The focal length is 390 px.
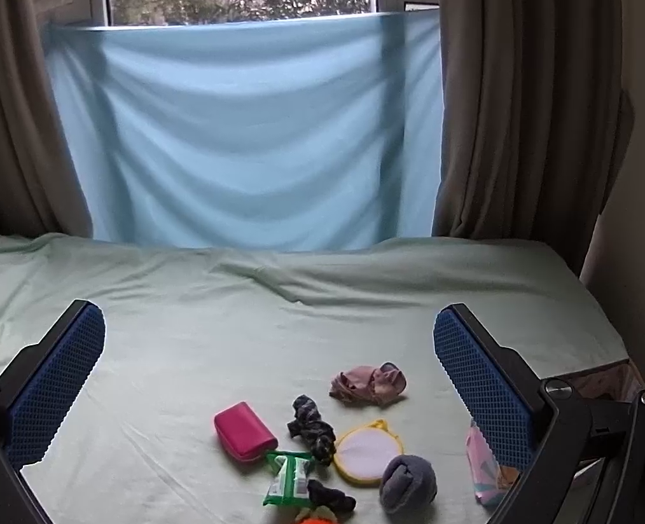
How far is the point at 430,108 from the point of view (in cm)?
104.1

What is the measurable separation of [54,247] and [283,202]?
29.25 inches

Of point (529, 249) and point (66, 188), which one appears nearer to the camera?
point (529, 249)

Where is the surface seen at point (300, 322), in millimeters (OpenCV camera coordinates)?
(-45, 131, 841)

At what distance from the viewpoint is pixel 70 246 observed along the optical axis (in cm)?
101.1

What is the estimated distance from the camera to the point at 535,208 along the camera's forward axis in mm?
1033

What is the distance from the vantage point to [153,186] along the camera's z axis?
1.181 meters

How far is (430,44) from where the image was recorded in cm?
94.0

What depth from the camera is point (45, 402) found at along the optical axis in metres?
0.074

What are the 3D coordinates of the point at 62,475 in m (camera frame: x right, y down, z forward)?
(-0.411, 0.387, 0.481)

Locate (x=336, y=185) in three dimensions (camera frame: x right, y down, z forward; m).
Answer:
(0.043, -0.234, 1.187)

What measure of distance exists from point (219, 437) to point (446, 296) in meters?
0.573

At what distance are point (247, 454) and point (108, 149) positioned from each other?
3.433 feet

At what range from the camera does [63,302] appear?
83.9 centimetres

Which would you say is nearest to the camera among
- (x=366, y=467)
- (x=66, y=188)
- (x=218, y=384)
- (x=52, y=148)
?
(x=366, y=467)

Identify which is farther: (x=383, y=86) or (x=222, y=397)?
(x=383, y=86)

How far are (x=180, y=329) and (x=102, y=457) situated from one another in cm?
34.5

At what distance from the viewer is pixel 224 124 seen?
1071mm

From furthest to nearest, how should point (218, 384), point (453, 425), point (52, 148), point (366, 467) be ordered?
point (52, 148) > point (218, 384) > point (453, 425) > point (366, 467)

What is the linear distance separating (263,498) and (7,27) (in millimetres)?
1280

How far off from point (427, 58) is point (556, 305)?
0.736 metres

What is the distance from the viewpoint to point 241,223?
4.106 feet

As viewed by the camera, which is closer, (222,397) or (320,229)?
(222,397)
